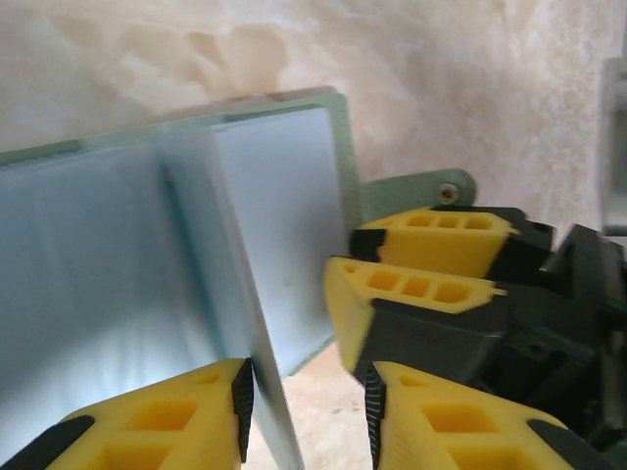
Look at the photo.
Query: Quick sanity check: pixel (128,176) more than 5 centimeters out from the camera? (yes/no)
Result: Yes.
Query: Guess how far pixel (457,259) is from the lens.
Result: 15.6 centimeters.
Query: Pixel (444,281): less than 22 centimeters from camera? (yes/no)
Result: Yes.
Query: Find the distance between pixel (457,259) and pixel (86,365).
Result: 13.4 centimeters.
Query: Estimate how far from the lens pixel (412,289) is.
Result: 12.8 centimeters.
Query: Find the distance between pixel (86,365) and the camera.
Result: 10.2 centimeters.
